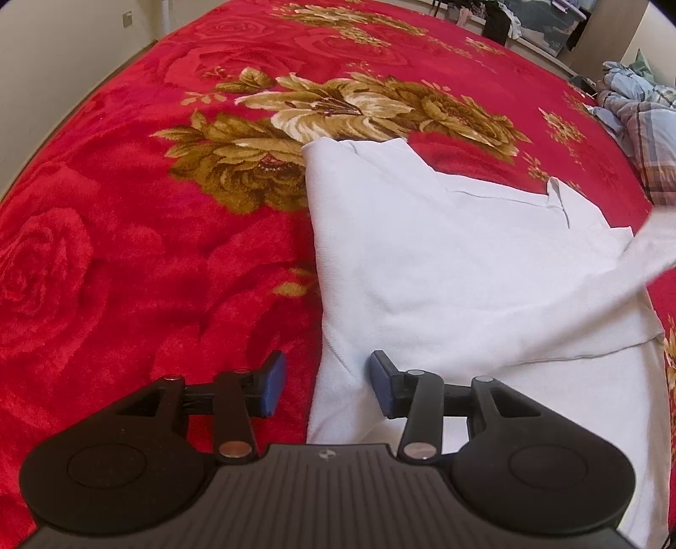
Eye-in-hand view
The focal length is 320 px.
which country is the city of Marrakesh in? Morocco
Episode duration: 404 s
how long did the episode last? 404 s
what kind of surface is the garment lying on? A red floral blanket
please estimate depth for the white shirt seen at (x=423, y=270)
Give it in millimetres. About 193mm.
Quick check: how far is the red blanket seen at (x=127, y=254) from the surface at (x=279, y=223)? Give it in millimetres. ~114mm
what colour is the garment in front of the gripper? White
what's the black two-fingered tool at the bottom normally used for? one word Gripping
